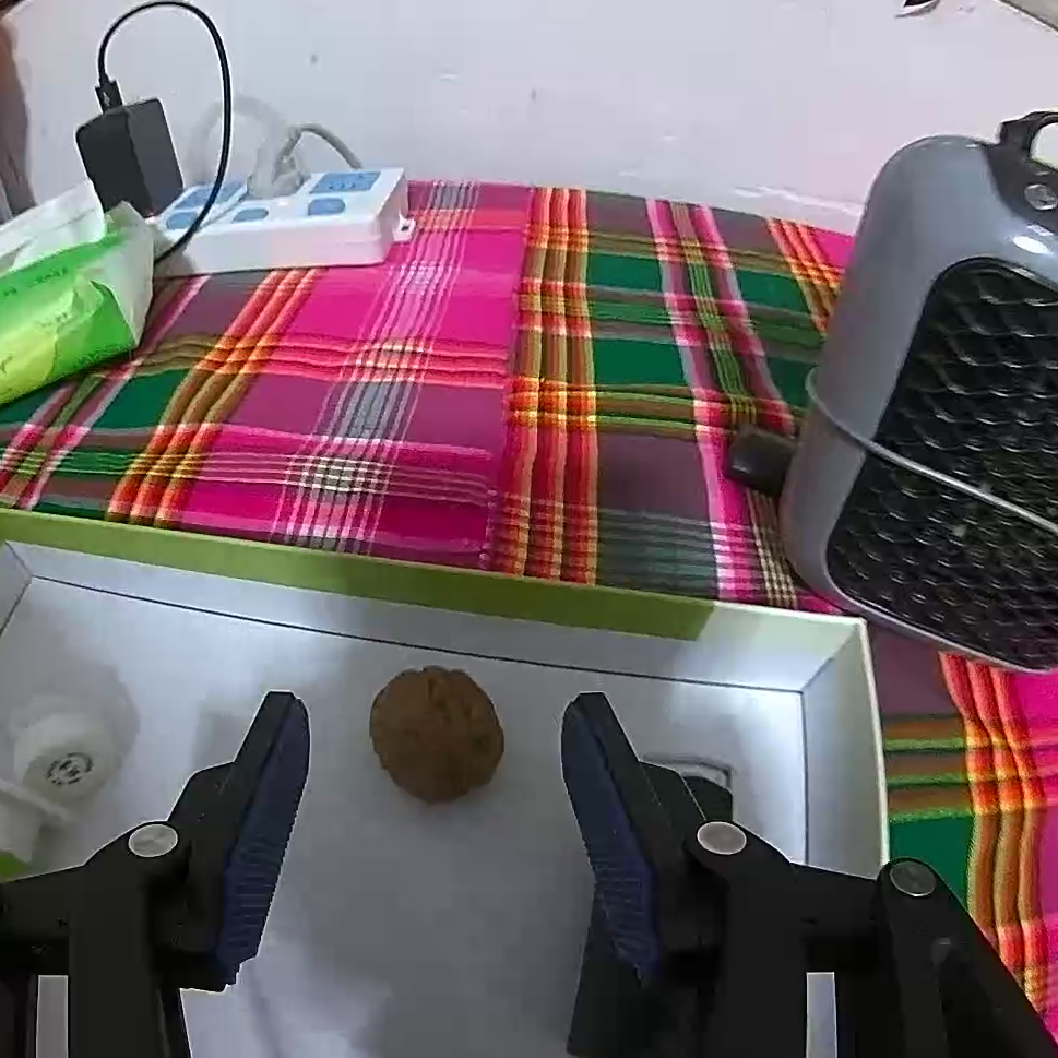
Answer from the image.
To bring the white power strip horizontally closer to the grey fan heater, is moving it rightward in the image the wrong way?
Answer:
no
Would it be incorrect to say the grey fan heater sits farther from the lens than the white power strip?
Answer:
yes
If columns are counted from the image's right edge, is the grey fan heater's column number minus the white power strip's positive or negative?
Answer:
negative
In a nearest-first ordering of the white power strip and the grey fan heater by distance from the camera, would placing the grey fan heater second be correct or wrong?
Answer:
wrong
